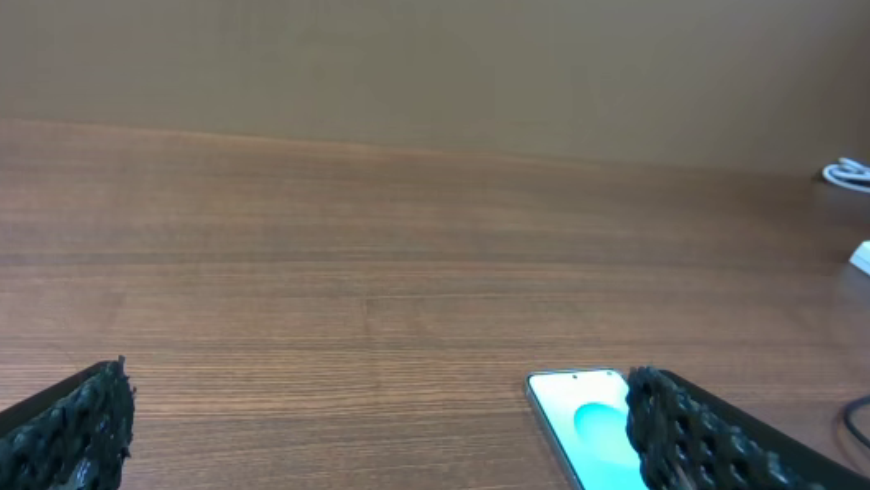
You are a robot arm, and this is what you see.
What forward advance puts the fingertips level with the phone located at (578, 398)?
roughly 16.6 centimetres

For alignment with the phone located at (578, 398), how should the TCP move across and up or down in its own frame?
right 11.3 centimetres and down 17.4 centimetres

